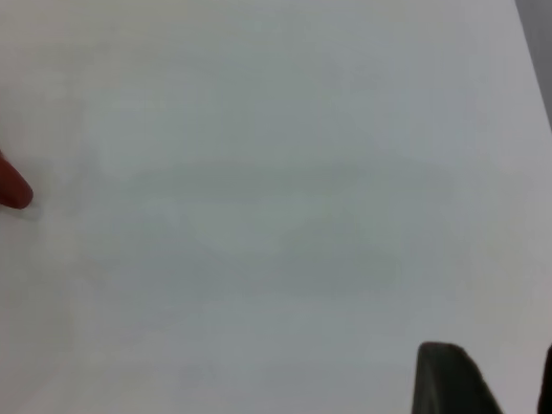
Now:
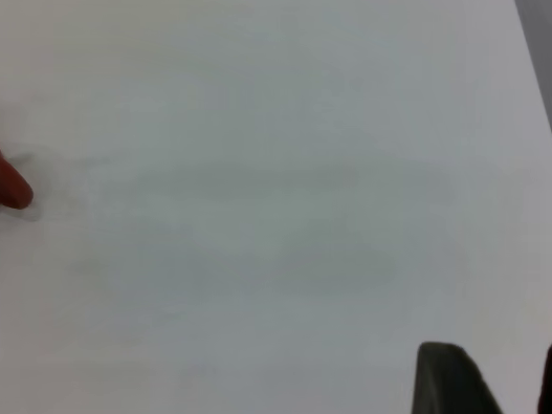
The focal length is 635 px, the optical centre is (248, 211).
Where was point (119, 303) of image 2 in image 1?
[119, 303]
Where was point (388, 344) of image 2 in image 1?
[387, 344]
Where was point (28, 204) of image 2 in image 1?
[28, 204]
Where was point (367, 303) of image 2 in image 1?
[366, 303]
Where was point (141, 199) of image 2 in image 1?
[141, 199]
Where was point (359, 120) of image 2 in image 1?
[359, 119]
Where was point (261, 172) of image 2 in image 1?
[261, 172]
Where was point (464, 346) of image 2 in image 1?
[464, 346]
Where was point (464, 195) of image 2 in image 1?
[464, 195]
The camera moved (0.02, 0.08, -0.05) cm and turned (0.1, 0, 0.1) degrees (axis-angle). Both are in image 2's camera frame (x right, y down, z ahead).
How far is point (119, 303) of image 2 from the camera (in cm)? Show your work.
Match in image 1: (119, 303)
Lens distortion: small
Without the rotation = (119, 303) rotated by (-0.1, 0, -0.1) degrees = (119, 304)
Parallax in y = 304 - 303 = 1 px, too small to triangulate
Estimated depth ≈ 49.1 cm
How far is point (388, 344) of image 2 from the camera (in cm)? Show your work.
Match in image 1: (387, 344)
Lens distortion: small
Without the rotation = (387, 344) rotated by (-0.1, 0, -0.1) degrees = (387, 345)
Parallax in x = 387 - 388 = -1 px, too small to triangulate
Estimated depth ≈ 47.8 cm
